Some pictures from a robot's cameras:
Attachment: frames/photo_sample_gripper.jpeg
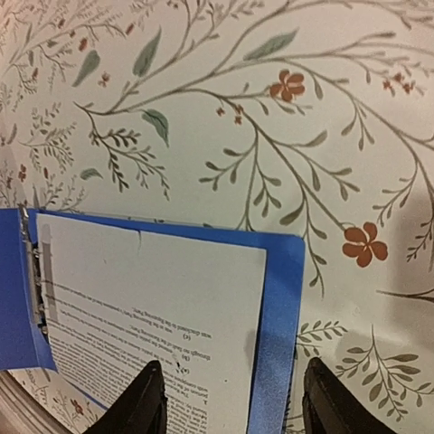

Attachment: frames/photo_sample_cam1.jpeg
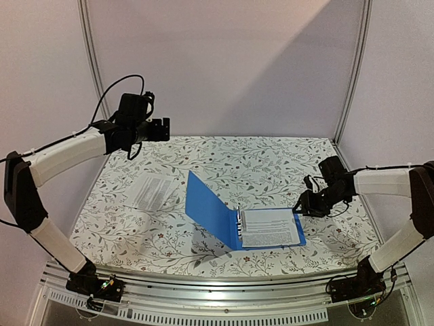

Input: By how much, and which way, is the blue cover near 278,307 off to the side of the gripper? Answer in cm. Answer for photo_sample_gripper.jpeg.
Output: 2.1 centimetres right.
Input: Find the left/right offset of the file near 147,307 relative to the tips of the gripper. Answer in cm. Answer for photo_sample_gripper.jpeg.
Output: 4.9 centimetres left.
